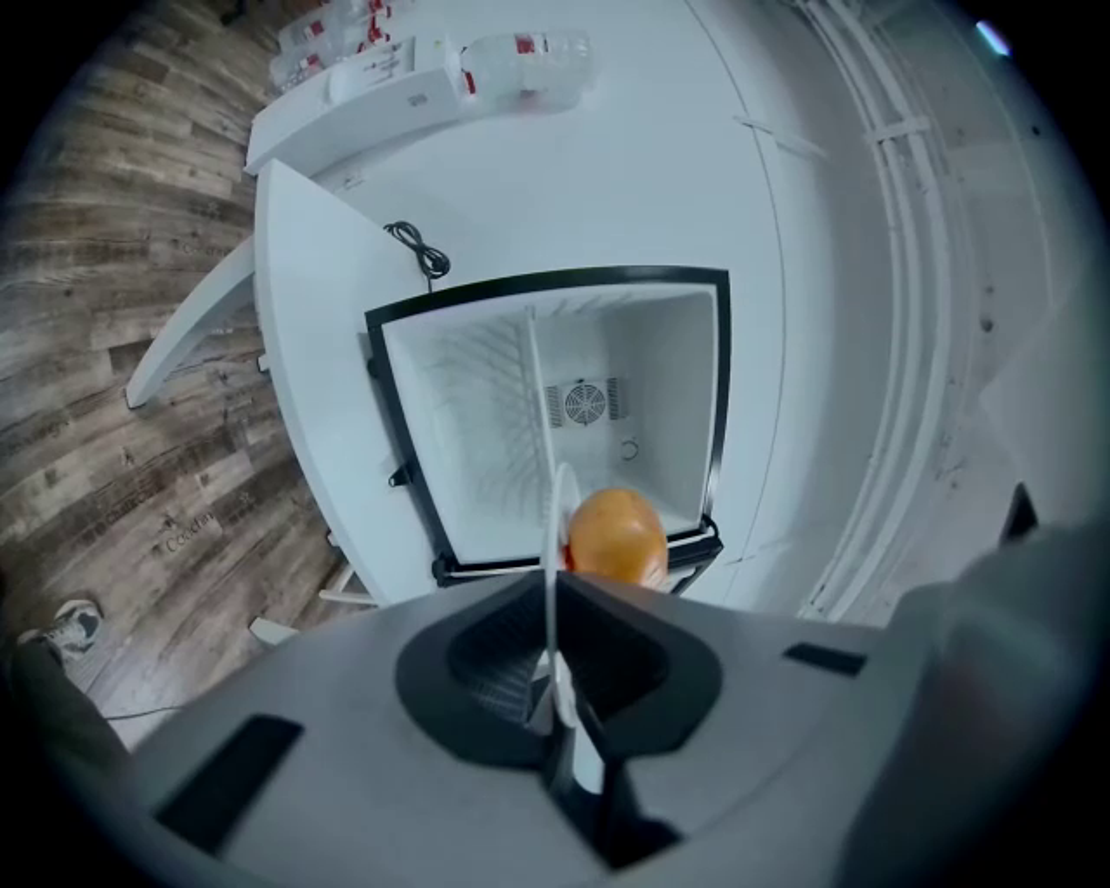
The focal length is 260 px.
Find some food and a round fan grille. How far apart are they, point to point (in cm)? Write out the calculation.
Food: pixel (618, 541), depth ≈ 13.5 cm
Round fan grille: pixel (583, 399), depth ≈ 51.7 cm
Gap in the image plane ≈ 14.4 cm
Depth gap = 51.7 − 13.5 = 38.2 cm
Distance = √(gap in the image plane² + depth gap²) = √(14.4² + 38.2²) = 40.8 cm
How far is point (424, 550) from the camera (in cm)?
37.3
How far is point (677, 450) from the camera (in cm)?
43.3
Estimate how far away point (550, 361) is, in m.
0.495
